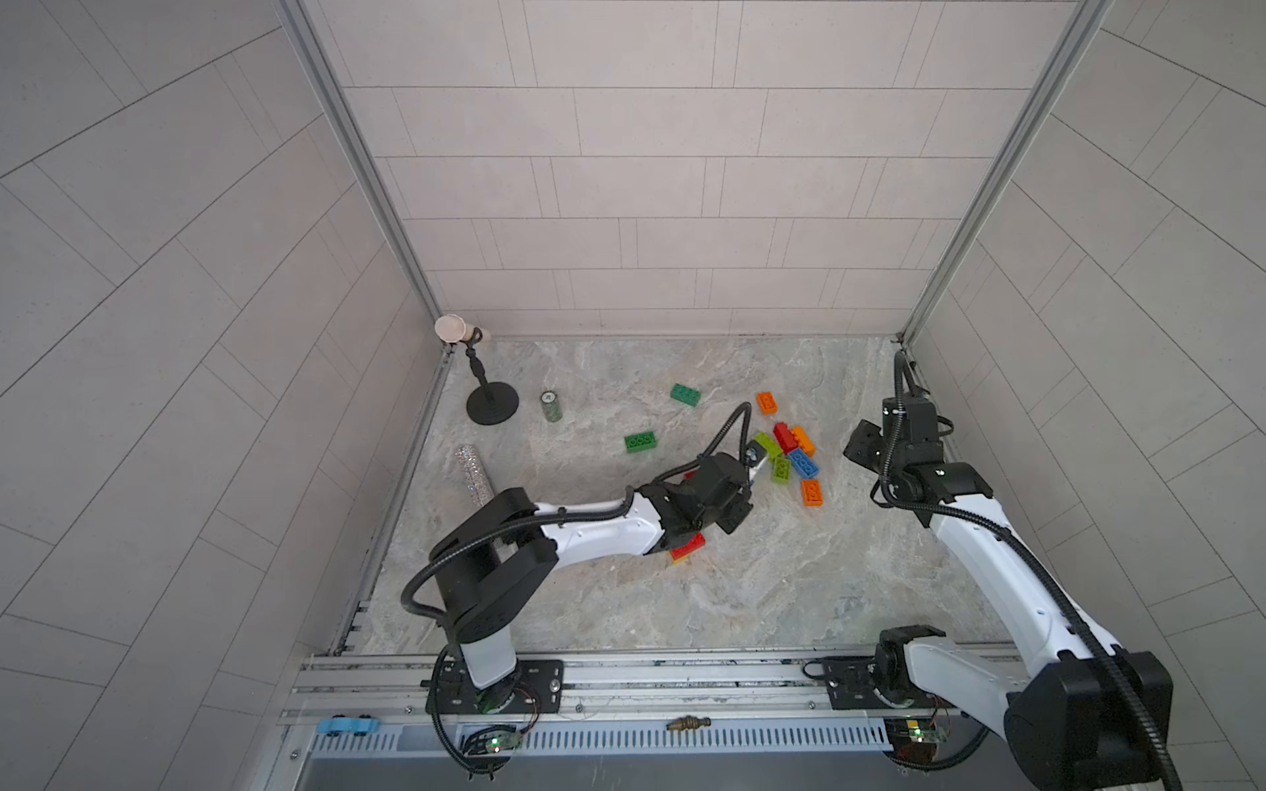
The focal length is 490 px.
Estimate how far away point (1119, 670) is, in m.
0.392
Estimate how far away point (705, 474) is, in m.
0.643
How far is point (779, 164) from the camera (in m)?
0.916
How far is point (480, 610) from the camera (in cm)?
44.1
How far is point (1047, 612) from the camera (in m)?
0.434
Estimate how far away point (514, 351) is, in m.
1.182
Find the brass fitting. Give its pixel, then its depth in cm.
(688, 724), 69.4 cm
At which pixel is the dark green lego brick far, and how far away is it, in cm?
(679, 392), 108.7 cm
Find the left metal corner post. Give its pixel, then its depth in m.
(300, 16), 0.720 m
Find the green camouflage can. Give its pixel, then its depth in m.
(550, 400), 1.008 m
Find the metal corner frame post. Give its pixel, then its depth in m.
(1085, 20), 0.722 m
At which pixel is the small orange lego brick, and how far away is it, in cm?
(767, 406), 106.3 cm
